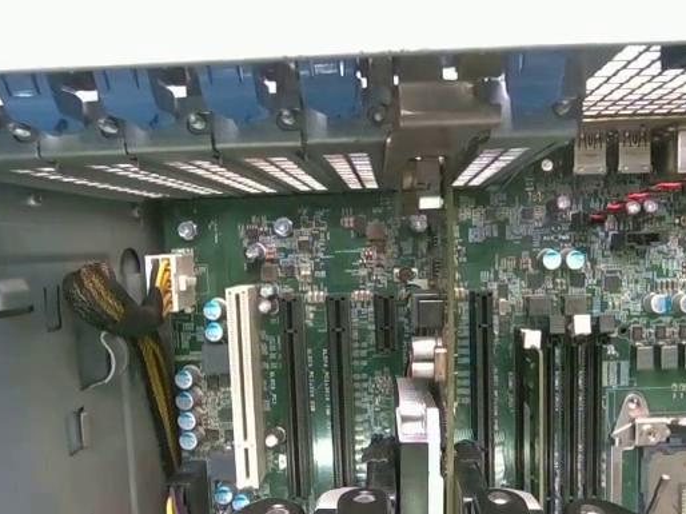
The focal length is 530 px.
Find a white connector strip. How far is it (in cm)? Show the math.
Location: (243, 318)
Endpoints: (241, 286), (250, 486)
Span in pixels = sqrt((250 - 241)^2 + (486 - 286)^2) = 200 px
Real span ≈ 8.5 cm
Depth = focal length * real span / span in pixels = 530 * 8.5 / 200 = 22.5 cm
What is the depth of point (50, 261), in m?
0.164
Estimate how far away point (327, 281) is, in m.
0.229
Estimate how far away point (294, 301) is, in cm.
22.2
